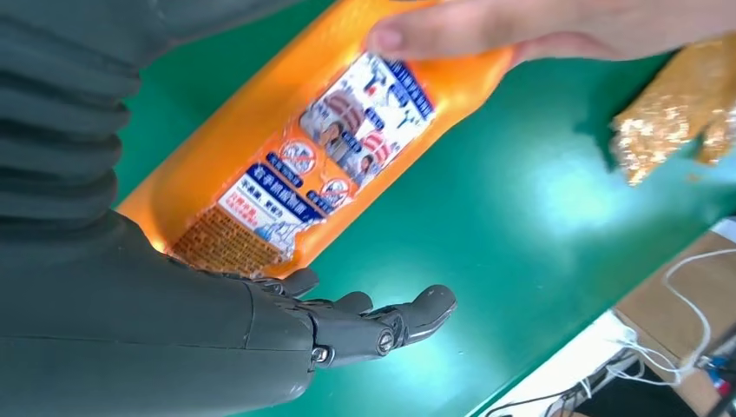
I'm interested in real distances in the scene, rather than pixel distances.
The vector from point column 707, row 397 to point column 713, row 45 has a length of 719 millimeters.
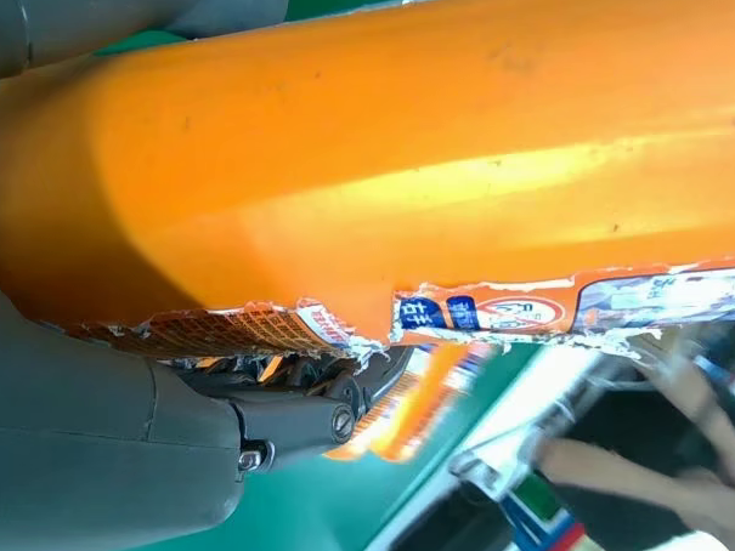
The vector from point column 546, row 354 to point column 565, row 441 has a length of 453 millimeters.
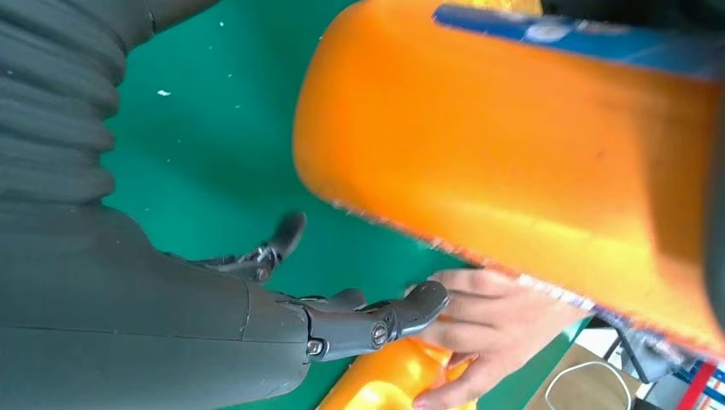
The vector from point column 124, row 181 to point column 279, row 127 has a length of 89 millimeters.
